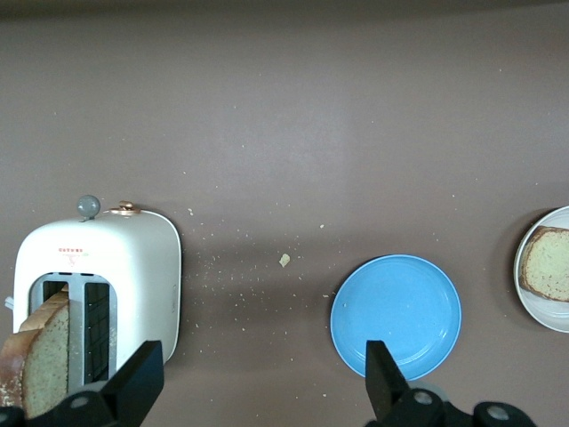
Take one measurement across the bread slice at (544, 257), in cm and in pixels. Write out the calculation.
Actual span: about 10.8 cm
Opposite edges: (544, 227), (544, 297)
Span in the image = 297 - 227 = 70 px
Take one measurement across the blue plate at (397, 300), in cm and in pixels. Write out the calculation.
Actual span: about 19.8 cm
Opposite edges: (331, 310), (459, 322)
Span in the image = sqrt((459 - 331)^2 + (322 - 310)^2) = 129 px
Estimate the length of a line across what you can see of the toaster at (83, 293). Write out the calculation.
Actual span: about 19.0 cm
Opposite edges: (14, 292), (180, 296)
Span in the image = sqrt((180 - 14)^2 + (296 - 292)^2) = 166 px
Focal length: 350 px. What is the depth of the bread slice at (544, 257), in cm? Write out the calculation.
Depth = focal length * actual span / span in the image = 350 * 10.8 / 70 = 54.0 cm
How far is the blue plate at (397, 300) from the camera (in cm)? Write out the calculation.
Depth = focal length * actual span / span in the image = 350 * 19.8 / 129 = 53.7 cm
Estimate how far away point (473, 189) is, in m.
0.523
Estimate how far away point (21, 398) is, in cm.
29.3
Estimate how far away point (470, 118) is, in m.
0.513
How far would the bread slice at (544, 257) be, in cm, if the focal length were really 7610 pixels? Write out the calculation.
Depth = focal length * actual span / span in the image = 7610 * 10.8 / 70 = 1174.1 cm
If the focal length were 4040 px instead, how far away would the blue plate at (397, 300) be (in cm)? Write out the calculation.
Depth = focal length * actual span / span in the image = 4040 * 19.8 / 129 = 620.1 cm
